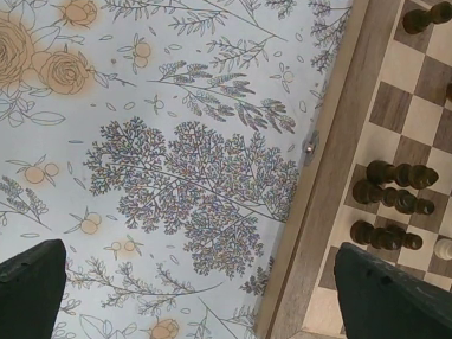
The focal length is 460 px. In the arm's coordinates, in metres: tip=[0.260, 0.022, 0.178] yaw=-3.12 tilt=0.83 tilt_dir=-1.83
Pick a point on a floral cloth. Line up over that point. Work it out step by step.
Floral cloth: at (91, 74)
Spot straight below the gripper: (125, 199)
Error right in the picture ≈ -0.022 m
Error up in the picture ≈ 0.080 m
Picture right, in the arm's axes = (cos(yaw), sin(yaw)) = (cos(-3.12), sin(-3.12)) = (-1.000, -0.022)
Picture up, in the arm's axes = (-sin(yaw), cos(yaw)) = (0.022, -1.000)
Move = error right × picture right + error up × picture up = -0.022 × (-1.000, -0.022) + 0.080 × (0.022, -1.000) = (0.024, -0.080) m
Goal = tip + move = (0.260, 0.022) + (0.024, -0.080) = (0.284, -0.058) m
Distance to move = √(0.024² + (-0.080)²) = 0.084 m
Lined up before moving (within 0.02 m)? 0.084 ≥ 0.02, so no
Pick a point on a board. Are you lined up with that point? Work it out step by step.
Board: at (386, 109)
Spot straight below the gripper: (125, 199)
Error right in the picture ≈ 0.183 m
Error up in the picture ≈ 0.064 m
Picture right, in the arm's axes = (cos(yaw), sin(yaw)) = (cos(-3.12), sin(-3.12)) = (-1.000, -0.022)
Picture up, in the arm's axes = (-sin(yaw), cos(yaw)) = (0.022, -1.000)
Move = error right × picture right + error up × picture up = 0.183 × (-1.000, -0.022) + 0.064 × (0.022, -1.000) = (-0.182, -0.068) m
Goal = tip + move = (0.260, 0.022) + (-0.182, -0.068) = (0.078, -0.046) m
Distance to move = √((-0.182)² + (-0.068)²) = 0.194 m
Lined up (within 0.02 m)? 0.194 ≥ 0.02, so no
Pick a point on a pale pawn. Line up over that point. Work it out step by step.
Pale pawn: at (446, 250)
Spot straight below the gripper: (125, 199)
Error right in the picture ≈ 0.245 m
Error up in the picture ≈ -0.041 m
Picture right, in the arm's axes = (cos(yaw), sin(yaw)) = (cos(-3.12), sin(-3.12)) = (-1.000, -0.022)
Picture up, in the arm's axes = (-sin(yaw), cos(yaw)) = (0.022, -1.000)
Move = error right × picture right + error up × picture up = 0.245 × (-1.000, -0.022) + (-0.041) × (0.022, -1.000) = (-0.246, 0.036) m
Goal = tip + move = (0.260, 0.022) + (-0.246, 0.036) = (0.014, 0.058) m
Distance to move = √((-0.246)² + 0.036²) = 0.249 m
Lined up before moving (within 0.02 m)? 0.249 ≥ 0.02, so no
